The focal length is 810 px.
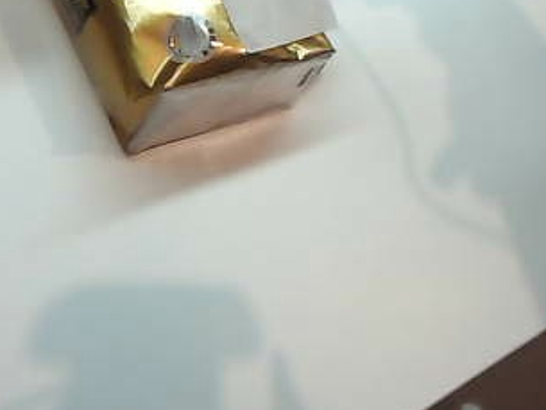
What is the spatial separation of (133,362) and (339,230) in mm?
123

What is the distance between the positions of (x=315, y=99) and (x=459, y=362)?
0.153 meters

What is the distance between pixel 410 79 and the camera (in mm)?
469

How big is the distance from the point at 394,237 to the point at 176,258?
0.389 feet

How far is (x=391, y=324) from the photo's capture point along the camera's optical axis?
1.321ft

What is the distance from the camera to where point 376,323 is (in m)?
0.400

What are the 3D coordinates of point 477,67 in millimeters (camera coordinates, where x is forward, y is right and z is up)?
(495, 127, 85)

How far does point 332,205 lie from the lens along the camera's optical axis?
41.6 cm

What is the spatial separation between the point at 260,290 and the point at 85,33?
14.4 cm

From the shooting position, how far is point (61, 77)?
0.383 metres

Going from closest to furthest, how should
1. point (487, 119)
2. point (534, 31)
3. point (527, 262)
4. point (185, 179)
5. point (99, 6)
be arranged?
point (99, 6) → point (185, 179) → point (527, 262) → point (487, 119) → point (534, 31)

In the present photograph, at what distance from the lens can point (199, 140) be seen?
0.399 metres

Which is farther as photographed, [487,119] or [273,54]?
[487,119]

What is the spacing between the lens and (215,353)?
363 mm

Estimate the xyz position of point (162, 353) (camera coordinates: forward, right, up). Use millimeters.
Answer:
(354, -47, -62)

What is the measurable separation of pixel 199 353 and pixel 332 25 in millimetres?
169

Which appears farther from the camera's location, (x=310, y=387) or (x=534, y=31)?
(x=534, y=31)

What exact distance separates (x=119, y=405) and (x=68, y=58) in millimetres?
162

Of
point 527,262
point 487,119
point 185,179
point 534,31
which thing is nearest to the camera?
point 185,179

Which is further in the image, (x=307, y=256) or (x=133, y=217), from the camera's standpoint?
(x=307, y=256)

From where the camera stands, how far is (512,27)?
522 millimetres

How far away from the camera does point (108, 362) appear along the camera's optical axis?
345mm

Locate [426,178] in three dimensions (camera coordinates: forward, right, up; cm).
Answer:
(44.6, 8.5, 1.5)
